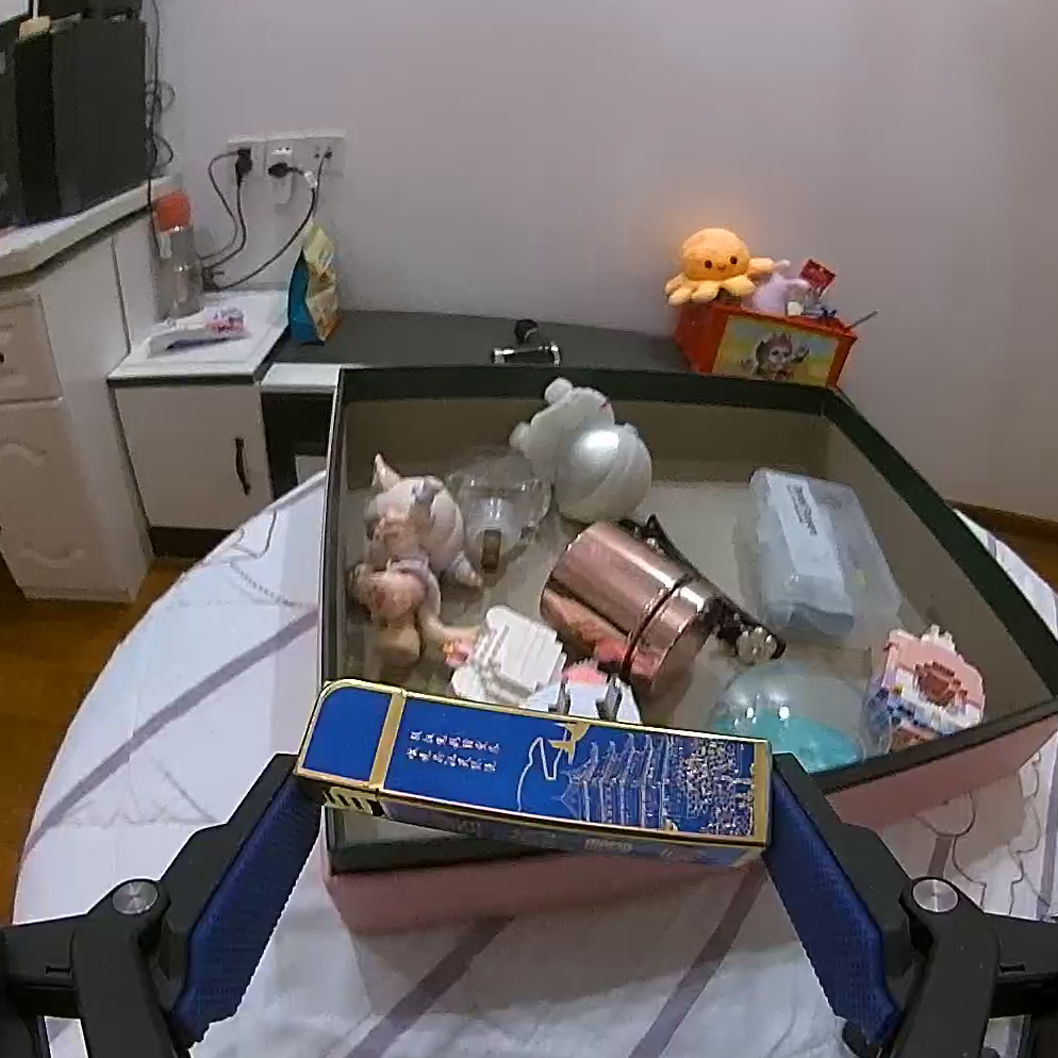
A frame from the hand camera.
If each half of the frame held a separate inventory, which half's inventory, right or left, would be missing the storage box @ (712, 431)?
left

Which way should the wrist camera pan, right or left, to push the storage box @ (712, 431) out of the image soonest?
left

